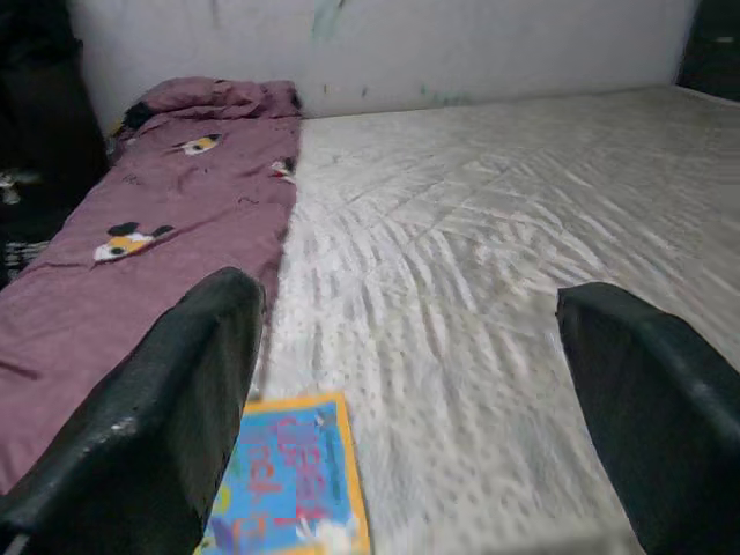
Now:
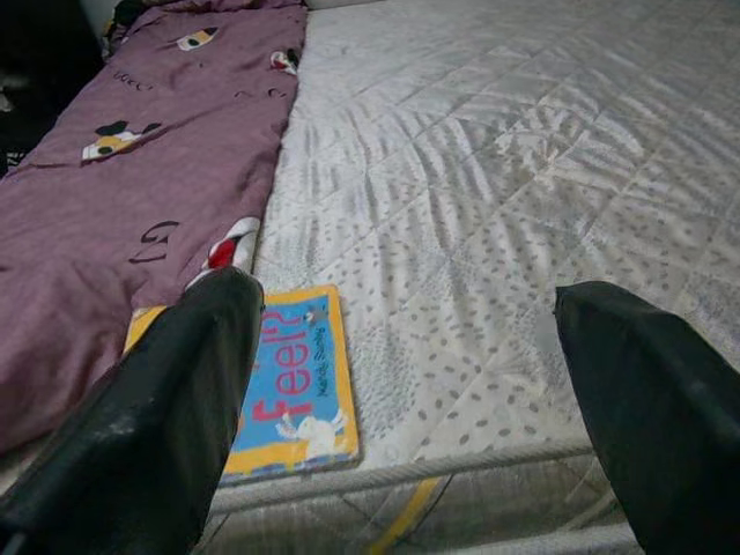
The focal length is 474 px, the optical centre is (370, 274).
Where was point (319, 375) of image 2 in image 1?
[331, 479]
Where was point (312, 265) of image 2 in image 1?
[318, 369]
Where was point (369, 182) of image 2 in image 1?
[365, 289]
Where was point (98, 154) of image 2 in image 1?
[111, 255]
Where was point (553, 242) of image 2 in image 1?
[531, 351]
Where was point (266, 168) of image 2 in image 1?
[271, 274]
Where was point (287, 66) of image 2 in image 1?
[285, 175]
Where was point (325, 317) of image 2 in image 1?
[334, 422]
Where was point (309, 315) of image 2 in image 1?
[319, 420]
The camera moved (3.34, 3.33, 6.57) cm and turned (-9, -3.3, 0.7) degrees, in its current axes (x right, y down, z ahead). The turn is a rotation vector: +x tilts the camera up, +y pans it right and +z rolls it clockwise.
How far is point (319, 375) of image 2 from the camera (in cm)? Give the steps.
Match in image 1: (331, 479)
Lens distortion: small
With the camera's turn undone = (331, 479) rotated by (9, 3.3, -0.7) degrees = (362, 395)
Disparity in x = 362 − 319 = 43 px
Pixels from centre = 362 − 370 = -8 px
Depth = (focal length × move right − pixels from centre × move ahead) ÷ disparity = (474 × 3.34 − (-8) × 6.57) ÷ 43 = (1583.16 − (-52.56)) ÷ 43 = 1635.72 ÷ 43 = 38.0 cm
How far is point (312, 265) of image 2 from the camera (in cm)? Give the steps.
Match in image 1: (318, 369)
Lens distortion: small
With the camera's turn undone = (318, 369) rotated by (9, 3.3, -0.7) degrees = (347, 293)
Disparity in x = 347 − 312 = 35 px
Pixels from centre = 347 − 370 = -23 px
Depth = (focal length × move right − pixels from centre × move ahead) ÷ disparity = (474 × 3.34 − (-23) × 6.57) ÷ 35 = (1583.16 − (-151.11)) ÷ 35 = 1734.27 ÷ 35 = 49.6 cm
